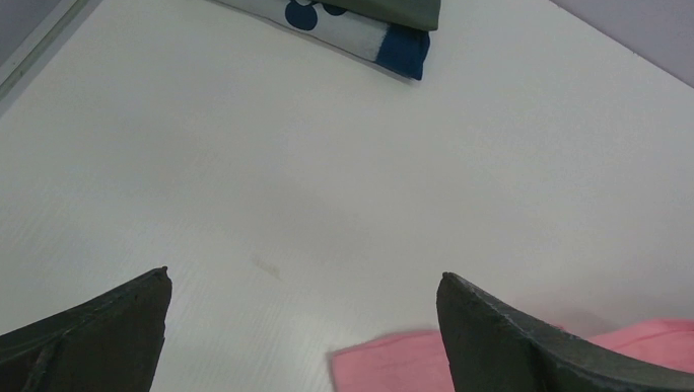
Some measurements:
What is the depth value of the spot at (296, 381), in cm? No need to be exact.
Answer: 32 centimetres from the camera.
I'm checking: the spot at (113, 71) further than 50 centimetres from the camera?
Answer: no
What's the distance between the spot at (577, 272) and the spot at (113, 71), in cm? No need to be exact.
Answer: About 45 centimetres.
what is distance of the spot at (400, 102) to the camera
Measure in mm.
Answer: About 413 millimetres.
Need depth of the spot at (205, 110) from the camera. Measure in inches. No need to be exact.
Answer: Roughly 14 inches from the viewpoint.
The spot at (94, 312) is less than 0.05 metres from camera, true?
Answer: no
